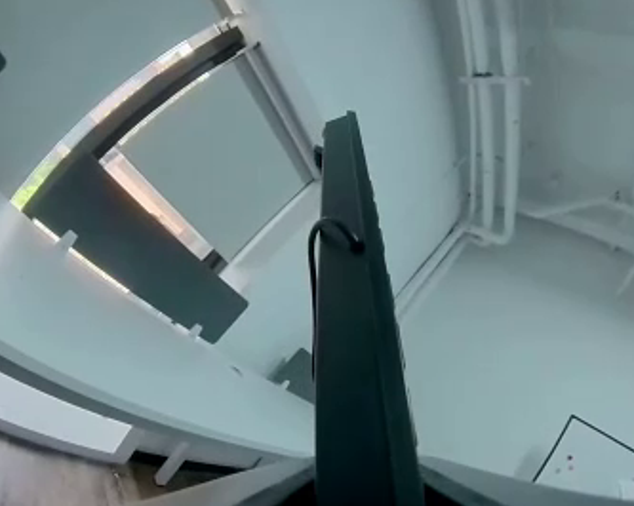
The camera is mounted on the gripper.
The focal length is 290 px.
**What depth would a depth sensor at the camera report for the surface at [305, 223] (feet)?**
around 4.5ft

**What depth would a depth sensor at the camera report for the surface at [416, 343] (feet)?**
around 6.8ft

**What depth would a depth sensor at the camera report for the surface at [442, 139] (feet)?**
around 6.0ft

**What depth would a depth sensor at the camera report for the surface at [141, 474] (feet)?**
around 3.4ft

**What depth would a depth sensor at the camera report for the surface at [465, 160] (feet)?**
around 6.8ft

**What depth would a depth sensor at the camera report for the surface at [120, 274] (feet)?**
around 2.8ft

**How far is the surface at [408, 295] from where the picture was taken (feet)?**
around 6.9ft

